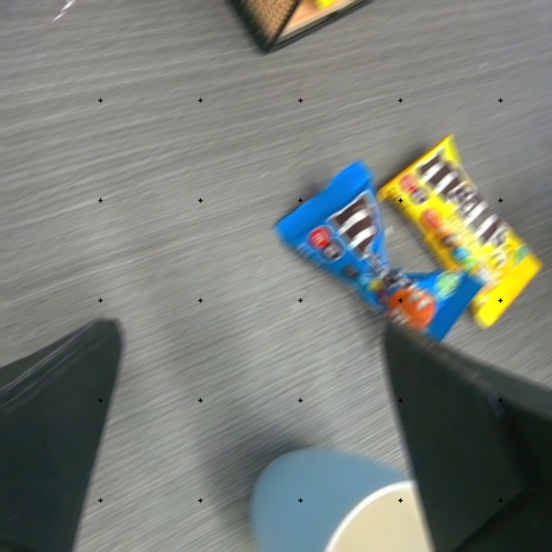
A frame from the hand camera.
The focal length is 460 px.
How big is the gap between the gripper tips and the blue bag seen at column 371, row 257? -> 13.5 cm
